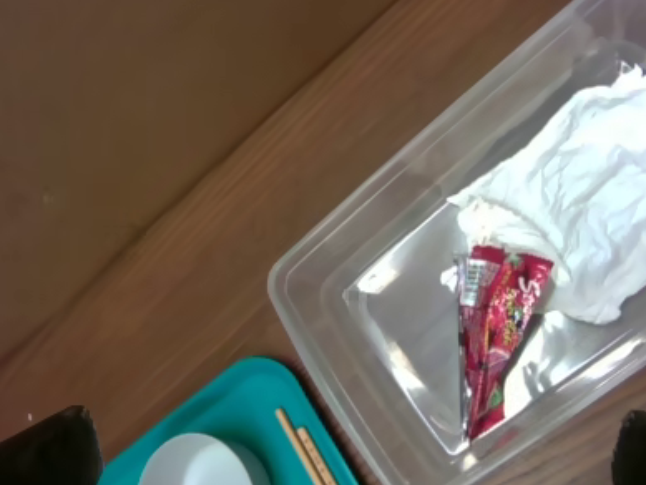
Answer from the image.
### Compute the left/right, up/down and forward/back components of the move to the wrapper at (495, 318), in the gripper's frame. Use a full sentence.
Measured from the fingertips in the gripper's own frame, the wrapper at (495, 318) lies 9 centimetres to the right, 13 centimetres down and 24 centimetres forward.

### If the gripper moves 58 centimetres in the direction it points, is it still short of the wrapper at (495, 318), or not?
no

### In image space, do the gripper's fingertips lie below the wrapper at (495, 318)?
Yes.

